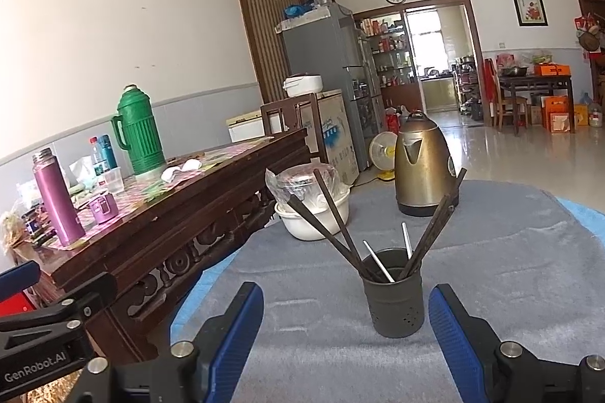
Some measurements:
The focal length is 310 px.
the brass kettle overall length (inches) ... 9.2
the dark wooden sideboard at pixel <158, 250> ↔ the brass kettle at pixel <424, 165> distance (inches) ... 23.2
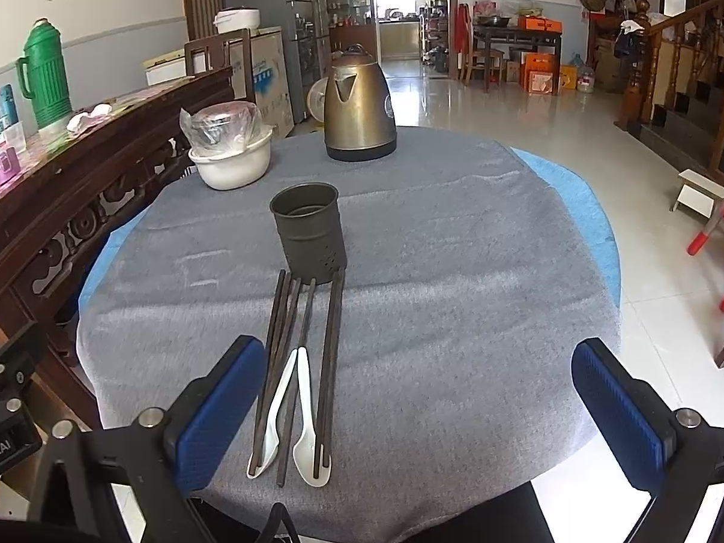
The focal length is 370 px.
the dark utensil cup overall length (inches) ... 4.5
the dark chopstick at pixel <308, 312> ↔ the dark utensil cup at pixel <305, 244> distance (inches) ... 2.9
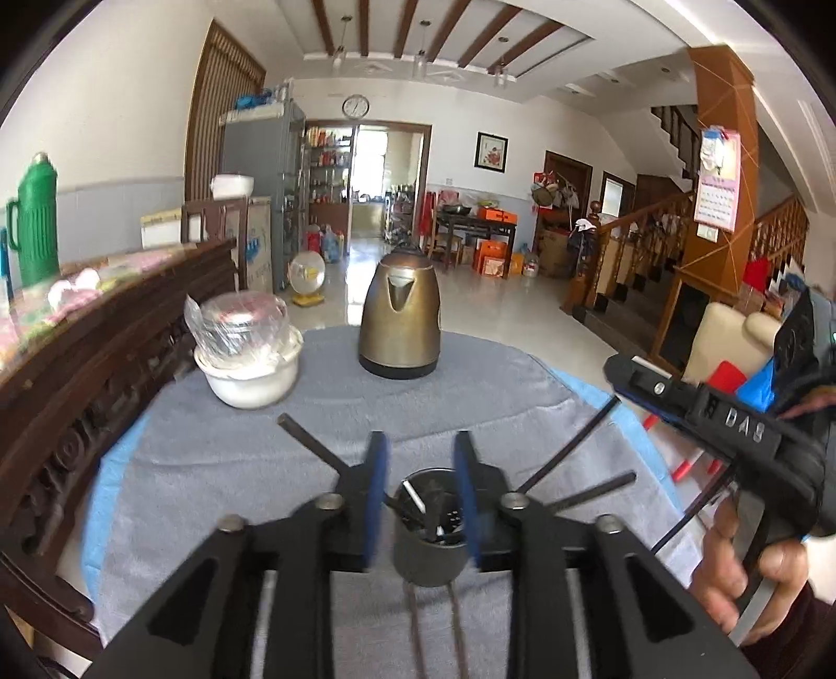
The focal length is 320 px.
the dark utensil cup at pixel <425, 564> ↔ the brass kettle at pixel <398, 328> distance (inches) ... 14.8
